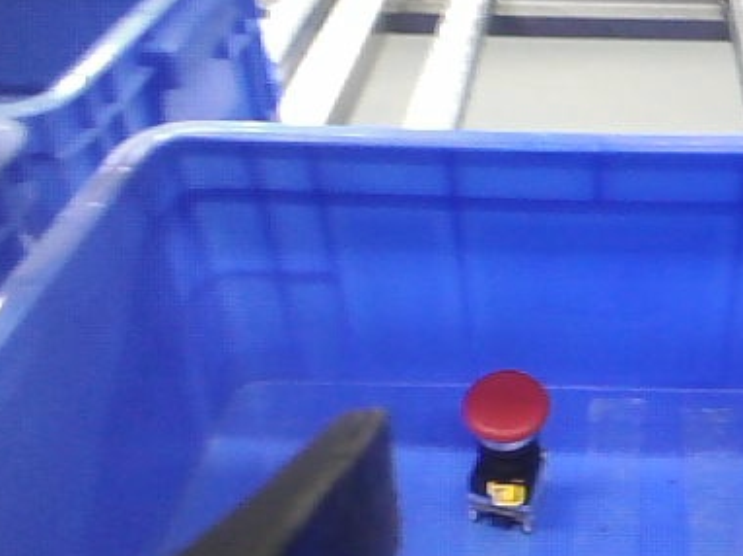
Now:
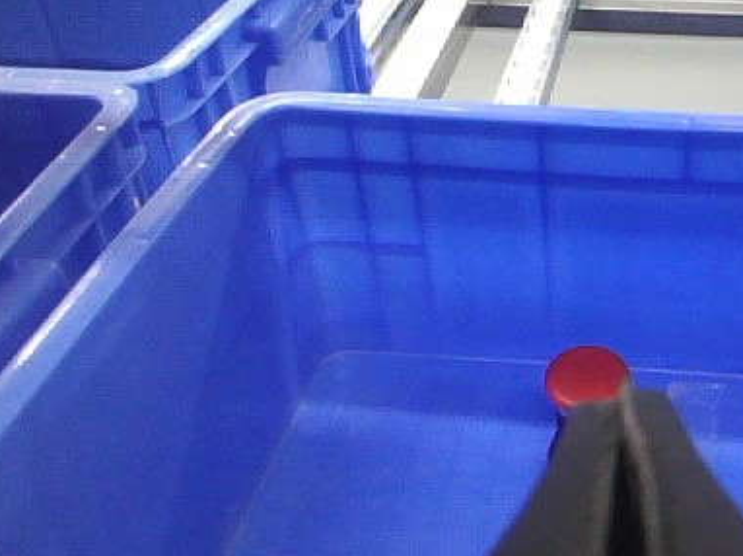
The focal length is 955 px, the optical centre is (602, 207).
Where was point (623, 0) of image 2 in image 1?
[539, 6]
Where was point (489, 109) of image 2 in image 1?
[396, 135]
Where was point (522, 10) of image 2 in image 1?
[437, 17]
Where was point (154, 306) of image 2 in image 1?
[46, 356]
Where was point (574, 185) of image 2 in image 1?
[487, 208]
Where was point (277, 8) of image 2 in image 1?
[174, 29]
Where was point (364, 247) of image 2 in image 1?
[273, 277]
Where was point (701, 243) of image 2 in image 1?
[616, 261]
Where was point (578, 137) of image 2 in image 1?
[489, 160]
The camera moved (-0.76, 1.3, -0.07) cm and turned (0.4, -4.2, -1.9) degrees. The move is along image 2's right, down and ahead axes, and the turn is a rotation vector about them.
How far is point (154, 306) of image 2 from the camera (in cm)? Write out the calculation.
Same point in image 1: (46, 356)
Lens distortion: small
Without the rotation = (46, 356) rotated by (-0.4, 4.2, 1.9) degrees = (131, 340)
Shift in y = 340 - 306 = 34 px
Pixels from centre = 340 - 207 = 133 px
Depth = (focal length * move down - pixels from centre * move ahead) / shift = (955 * 1.3 - 133 * (-0.07)) / 34 = (1241.5 - (-9.31)) / 34 = 1250.81 / 34 = 36.8 cm
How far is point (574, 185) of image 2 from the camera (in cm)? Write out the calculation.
Same point in image 1: (487, 208)
Lens distortion: small
Without the rotation = (487, 208) rotated by (-0.4, 4.2, 1.9) degrees = (557, 212)
Shift in y = 212 - 185 = 27 px
Pixels from centre = 212 - 207 = 5 px
Depth = (focal length * move down - pixels from centre * move ahead) / shift = (955 * 1.3 - 5 * (-0.07)) / 27 = (1241.5 - (-0.35)) / 27 = 1241.85 / 27 = 46.0 cm
